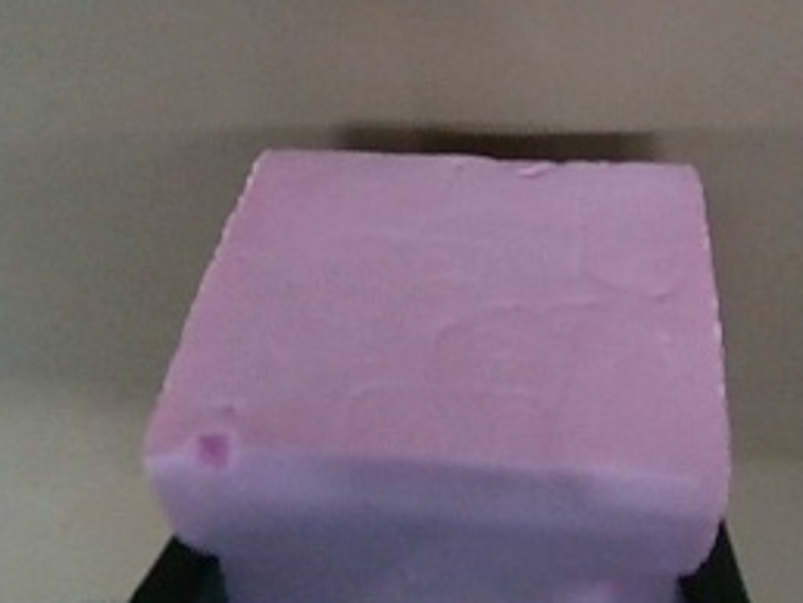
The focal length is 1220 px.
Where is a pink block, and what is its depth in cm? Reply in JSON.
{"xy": [438, 429], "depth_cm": 12.8}
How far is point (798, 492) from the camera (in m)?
0.23
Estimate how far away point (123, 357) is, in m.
0.21
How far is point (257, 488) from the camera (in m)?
0.13
